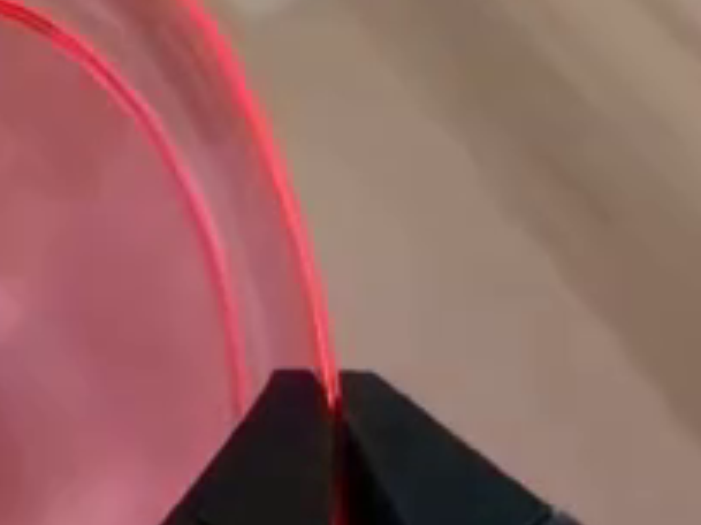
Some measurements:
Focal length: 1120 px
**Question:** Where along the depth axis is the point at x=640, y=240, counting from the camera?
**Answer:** Approx. 21.7 centimeters

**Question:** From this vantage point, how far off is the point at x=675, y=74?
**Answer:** Approx. 23.2 centimeters

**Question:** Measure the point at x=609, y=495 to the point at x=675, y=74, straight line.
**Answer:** Approx. 8.7 centimeters

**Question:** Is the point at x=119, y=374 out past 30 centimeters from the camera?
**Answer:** Nope

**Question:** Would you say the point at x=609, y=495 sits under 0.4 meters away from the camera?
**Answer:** Yep

